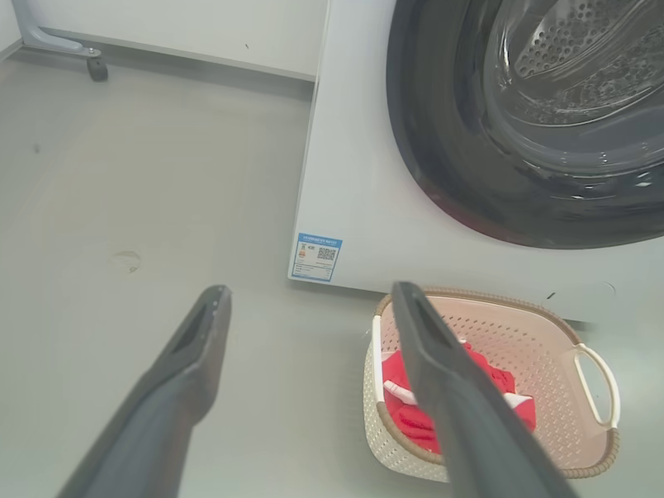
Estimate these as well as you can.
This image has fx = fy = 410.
Would a gripper nudging the laundry basket at pixel (x=529, y=343) straight to the image's closest side edge push it left or right?
Right
For the laundry basket at pixel (x=529, y=343) to come early in a sideways sweep across the picture, which side should the sweep start on, right or left?
Right
